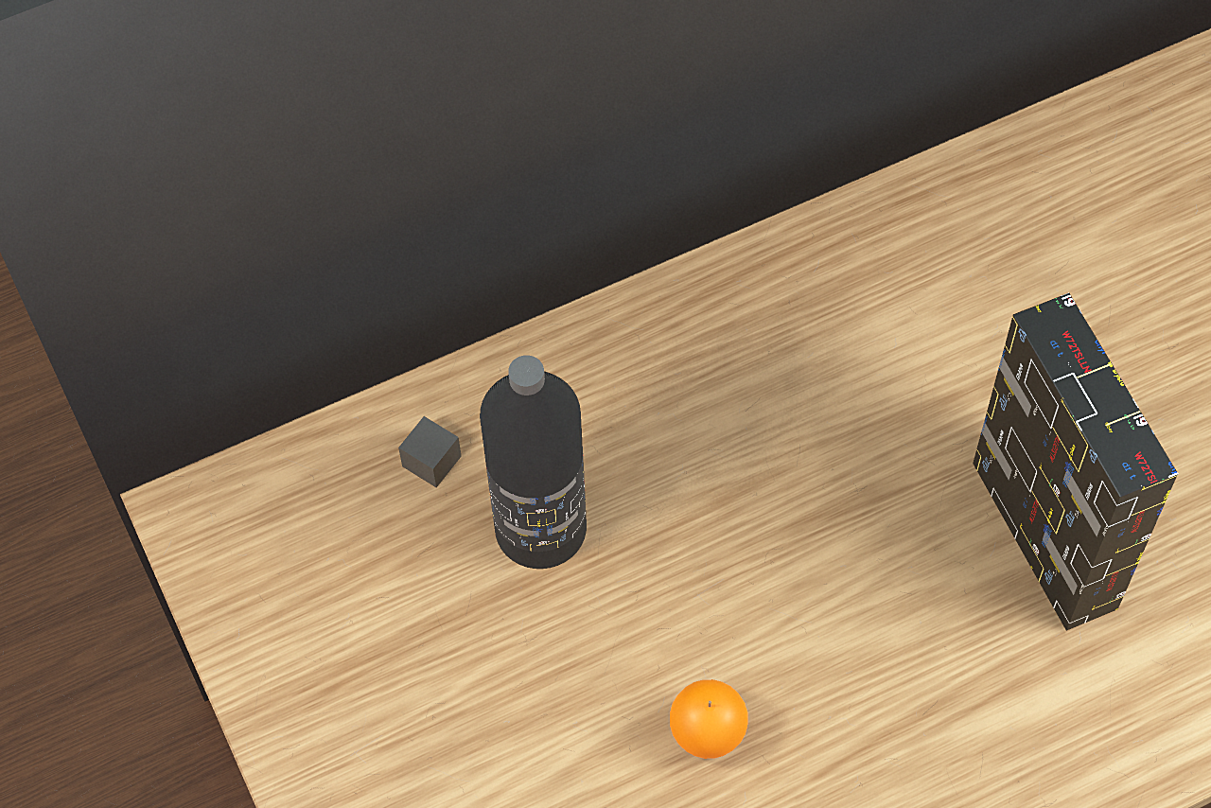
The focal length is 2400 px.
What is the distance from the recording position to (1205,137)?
2488 mm

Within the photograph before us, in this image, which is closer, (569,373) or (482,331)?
(569,373)

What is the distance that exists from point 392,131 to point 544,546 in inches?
16.22

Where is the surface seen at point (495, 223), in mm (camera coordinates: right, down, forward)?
(-113, -184, 2454)

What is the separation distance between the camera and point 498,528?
2.240 m

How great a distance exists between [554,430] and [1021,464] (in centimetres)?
44.1

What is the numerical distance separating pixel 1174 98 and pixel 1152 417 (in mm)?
381

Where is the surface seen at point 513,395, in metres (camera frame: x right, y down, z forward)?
(-0.078, -0.008, 2.033)

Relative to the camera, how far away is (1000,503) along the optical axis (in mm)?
2280

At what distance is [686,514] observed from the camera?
7.531ft

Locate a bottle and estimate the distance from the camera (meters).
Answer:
(535, 465), 2.076 meters

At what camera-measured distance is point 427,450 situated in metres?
2.285

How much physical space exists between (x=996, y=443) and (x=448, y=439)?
0.517 m

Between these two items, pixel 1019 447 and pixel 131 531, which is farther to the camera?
pixel 131 531

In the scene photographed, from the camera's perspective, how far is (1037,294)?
7.884 feet

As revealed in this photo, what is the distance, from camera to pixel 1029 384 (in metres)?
2.085

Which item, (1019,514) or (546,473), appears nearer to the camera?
(546,473)

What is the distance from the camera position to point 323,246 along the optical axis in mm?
2344
